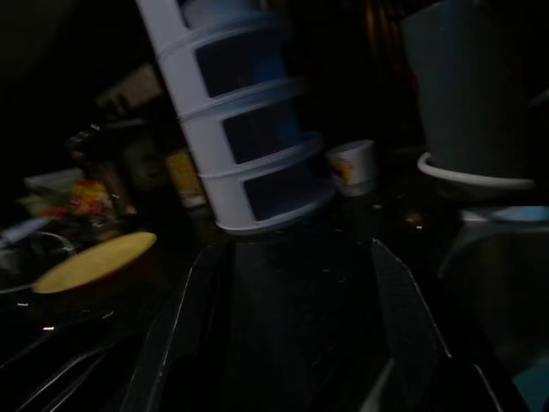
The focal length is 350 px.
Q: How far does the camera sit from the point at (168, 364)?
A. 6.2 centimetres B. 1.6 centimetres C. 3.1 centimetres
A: A
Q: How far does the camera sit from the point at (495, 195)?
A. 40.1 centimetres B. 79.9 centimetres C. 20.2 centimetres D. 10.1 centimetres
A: A
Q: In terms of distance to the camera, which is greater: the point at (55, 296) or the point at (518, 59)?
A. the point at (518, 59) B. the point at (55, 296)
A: B
